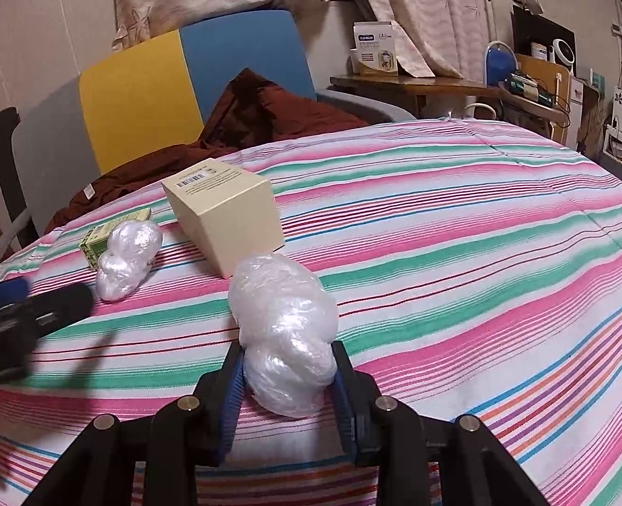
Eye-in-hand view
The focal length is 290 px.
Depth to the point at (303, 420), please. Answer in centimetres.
The depth is 10.1 centimetres.
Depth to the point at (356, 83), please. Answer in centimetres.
The depth is 87.8 centimetres.
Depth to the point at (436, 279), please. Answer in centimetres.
The depth is 15.6 centimetres.
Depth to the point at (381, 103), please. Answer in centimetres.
The depth is 60.3 centimetres.
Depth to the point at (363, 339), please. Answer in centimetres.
The depth is 13.0 centimetres.
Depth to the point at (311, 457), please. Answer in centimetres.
The depth is 8.7 centimetres.
